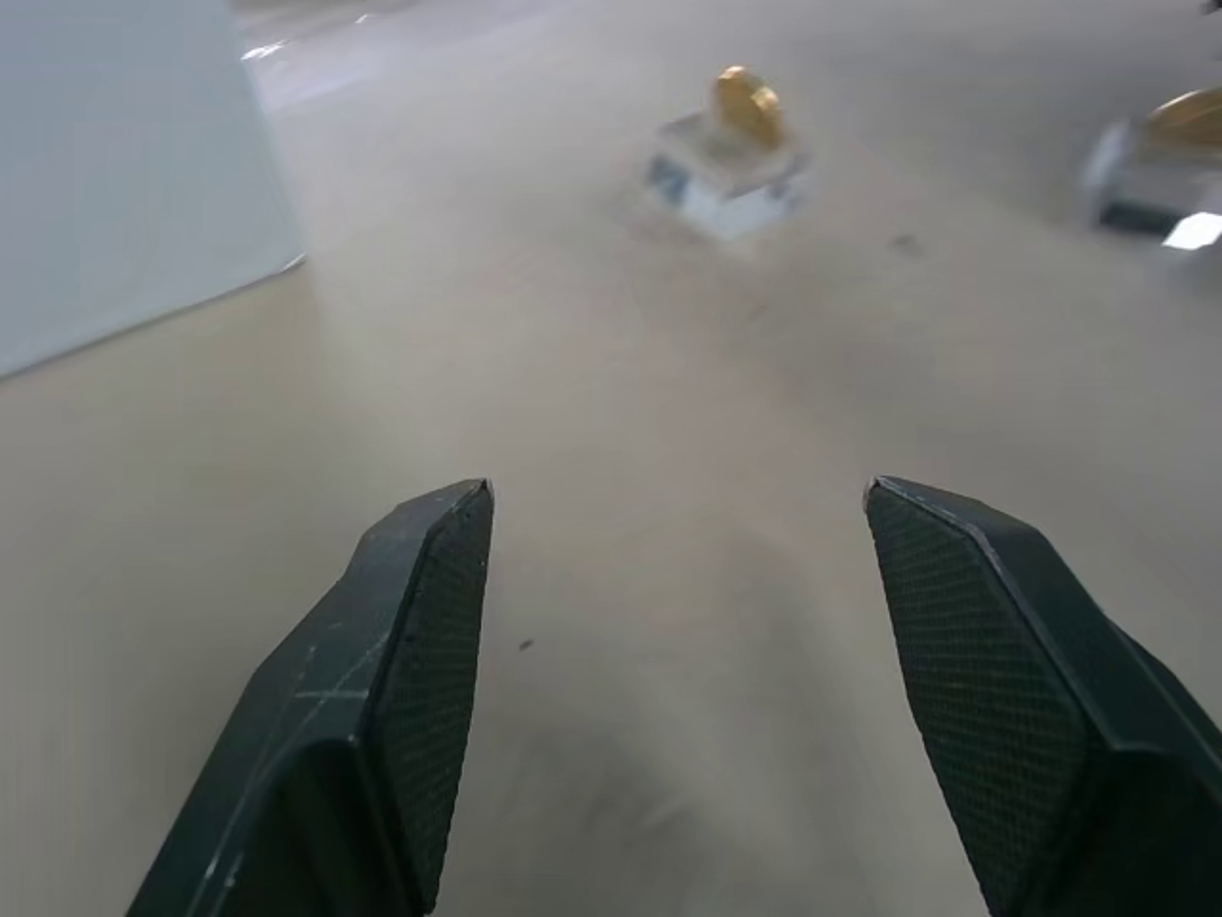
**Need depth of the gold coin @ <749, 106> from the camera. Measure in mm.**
about 194 millimetres

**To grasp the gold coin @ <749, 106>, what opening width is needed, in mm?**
about 13 millimetres

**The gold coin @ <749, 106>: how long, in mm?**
about 22 millimetres

